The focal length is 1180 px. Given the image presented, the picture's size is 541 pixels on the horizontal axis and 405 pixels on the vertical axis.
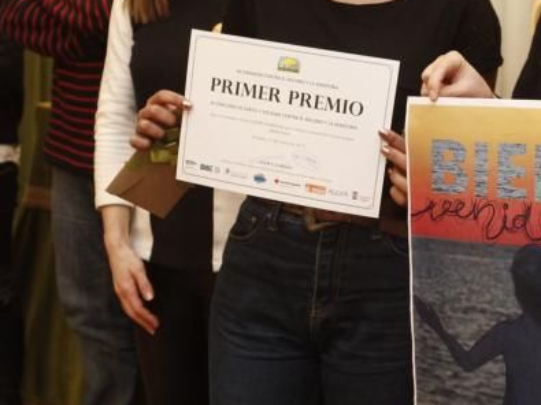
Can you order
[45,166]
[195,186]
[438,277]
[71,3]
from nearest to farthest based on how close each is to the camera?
[438,277] < [195,186] < [71,3] < [45,166]

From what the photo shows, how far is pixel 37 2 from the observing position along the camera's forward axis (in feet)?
9.57

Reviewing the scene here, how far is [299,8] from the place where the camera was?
161 centimetres

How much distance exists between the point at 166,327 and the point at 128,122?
0.39 meters

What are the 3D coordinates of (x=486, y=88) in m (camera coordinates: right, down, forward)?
(0.28, -0.15, 1.53)

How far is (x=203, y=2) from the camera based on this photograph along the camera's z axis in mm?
2133

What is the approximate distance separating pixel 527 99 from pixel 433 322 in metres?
0.30

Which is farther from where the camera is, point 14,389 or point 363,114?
point 14,389

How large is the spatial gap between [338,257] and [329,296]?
52 mm

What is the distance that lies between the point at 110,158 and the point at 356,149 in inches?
32.0

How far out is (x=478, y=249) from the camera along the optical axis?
141 centimetres

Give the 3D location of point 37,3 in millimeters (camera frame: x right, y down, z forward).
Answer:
(-570, -490, 2912)

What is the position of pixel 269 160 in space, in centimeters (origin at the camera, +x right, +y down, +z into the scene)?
(0, -6, 156)

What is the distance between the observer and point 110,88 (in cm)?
220

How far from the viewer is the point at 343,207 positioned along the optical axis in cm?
150

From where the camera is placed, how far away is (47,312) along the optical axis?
12.3ft

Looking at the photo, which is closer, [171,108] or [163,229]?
[171,108]

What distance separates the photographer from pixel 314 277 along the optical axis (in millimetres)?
1567

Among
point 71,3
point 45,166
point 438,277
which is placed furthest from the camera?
point 45,166

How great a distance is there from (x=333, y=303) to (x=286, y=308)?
0.22 ft

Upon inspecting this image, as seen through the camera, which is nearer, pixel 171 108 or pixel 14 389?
pixel 171 108

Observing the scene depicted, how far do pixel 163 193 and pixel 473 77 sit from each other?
57 centimetres

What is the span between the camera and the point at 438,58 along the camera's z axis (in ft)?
4.93
